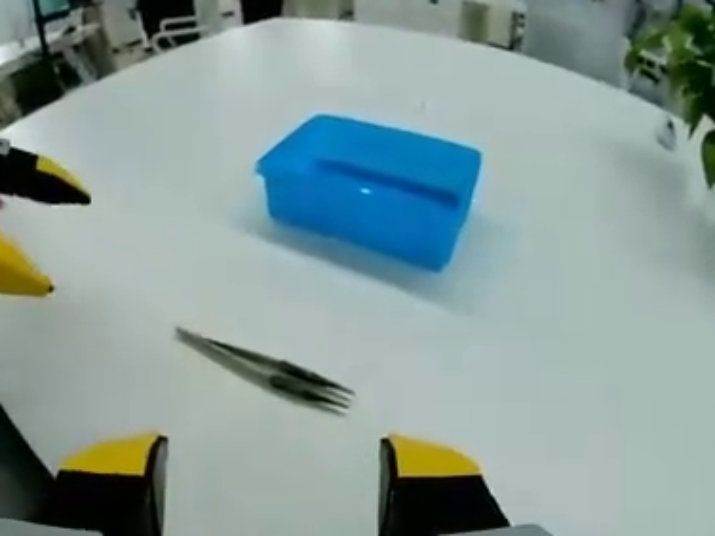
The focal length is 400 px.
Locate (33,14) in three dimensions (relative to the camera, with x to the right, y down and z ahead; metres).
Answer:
(-1.333, -1.109, 1.040)

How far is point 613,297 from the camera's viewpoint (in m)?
0.299

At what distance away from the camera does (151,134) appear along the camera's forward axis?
18.10 inches

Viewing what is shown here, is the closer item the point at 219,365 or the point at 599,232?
the point at 219,365

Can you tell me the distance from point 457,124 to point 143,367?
1.542ft

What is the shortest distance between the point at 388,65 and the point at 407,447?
29.05 inches

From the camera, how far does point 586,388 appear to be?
23.8 centimetres

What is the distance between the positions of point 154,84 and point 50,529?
0.762 metres

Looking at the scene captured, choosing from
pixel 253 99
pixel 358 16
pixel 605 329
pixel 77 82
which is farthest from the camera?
pixel 358 16

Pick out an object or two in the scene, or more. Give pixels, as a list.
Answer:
- container (373,187)

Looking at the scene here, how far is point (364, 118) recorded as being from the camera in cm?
50.1

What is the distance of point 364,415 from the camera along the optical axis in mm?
221

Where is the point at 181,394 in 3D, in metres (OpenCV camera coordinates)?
(-0.102, 0.078, 0.216)

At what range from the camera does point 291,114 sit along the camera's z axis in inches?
19.77

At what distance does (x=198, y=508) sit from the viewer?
17.0 centimetres

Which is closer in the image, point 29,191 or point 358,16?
point 29,191

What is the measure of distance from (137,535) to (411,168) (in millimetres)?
362

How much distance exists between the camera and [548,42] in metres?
1.274
